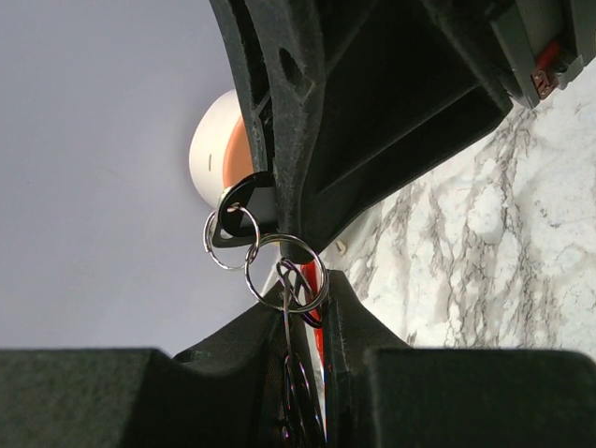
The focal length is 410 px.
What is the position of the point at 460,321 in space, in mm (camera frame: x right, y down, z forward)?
(187, 112, 448)

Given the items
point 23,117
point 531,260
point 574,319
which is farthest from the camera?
point 23,117

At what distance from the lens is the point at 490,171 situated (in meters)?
0.500

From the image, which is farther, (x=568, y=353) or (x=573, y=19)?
(x=573, y=19)

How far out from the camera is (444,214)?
52.7 cm

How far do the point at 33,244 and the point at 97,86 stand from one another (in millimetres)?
229

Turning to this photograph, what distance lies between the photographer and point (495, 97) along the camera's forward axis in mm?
94

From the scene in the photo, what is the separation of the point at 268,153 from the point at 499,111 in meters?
0.061

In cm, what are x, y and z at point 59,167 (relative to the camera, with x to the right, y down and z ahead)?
(-31.7, -7.6, 56.5)

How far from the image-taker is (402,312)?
0.513m

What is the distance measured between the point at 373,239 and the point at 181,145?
33.9 cm

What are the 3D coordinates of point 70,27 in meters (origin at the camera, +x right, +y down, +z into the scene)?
(-0.298, -0.259, 0.559)

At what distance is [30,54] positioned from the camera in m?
0.535

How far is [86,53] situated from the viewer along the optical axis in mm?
572

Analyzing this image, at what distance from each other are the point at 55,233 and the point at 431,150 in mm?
585

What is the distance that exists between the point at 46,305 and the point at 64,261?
2.46 inches

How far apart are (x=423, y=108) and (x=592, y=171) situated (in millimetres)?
421

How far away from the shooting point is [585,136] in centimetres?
42.4

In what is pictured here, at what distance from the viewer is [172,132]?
65.4 centimetres

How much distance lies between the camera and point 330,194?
0.382ft

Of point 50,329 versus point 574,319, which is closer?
point 574,319

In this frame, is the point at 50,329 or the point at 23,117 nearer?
the point at 23,117

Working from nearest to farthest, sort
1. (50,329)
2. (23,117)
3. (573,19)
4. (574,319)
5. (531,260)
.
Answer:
(573,19), (574,319), (531,260), (23,117), (50,329)
